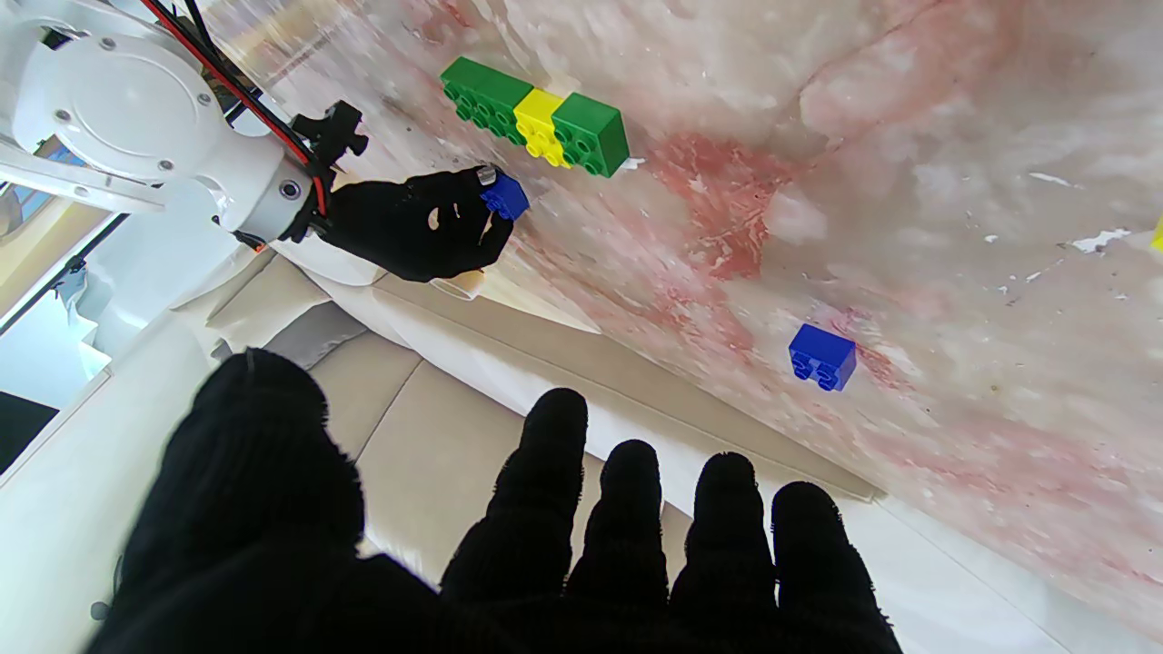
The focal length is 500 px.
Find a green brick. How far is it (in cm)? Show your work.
Location: (587, 121)
Opposite edges: (552, 117), (628, 152)
Span in pixels = sqrt((628 - 552)**2 + (152 - 117)**2) = 84 px
Physical span ~ 4.3 cm
Distance from the camera = focal length * physical span / span in pixels = 500 * 4.3 / 84 = 25.6 cm
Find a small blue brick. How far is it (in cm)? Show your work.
Location: (821, 351)
Opposite edges: (813, 379), (831, 333)
Span in pixels = sqrt((831 - 813)**2 + (379 - 333)**2) = 49 px
Physical span ~ 2.9 cm
Distance from the camera = focal length * physical span / span in pixels = 500 * 2.9 / 49 = 29.6 cm
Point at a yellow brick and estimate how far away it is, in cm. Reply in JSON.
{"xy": [539, 105], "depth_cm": 26.3}
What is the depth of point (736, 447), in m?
0.503
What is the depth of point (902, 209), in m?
0.185
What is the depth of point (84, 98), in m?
0.263
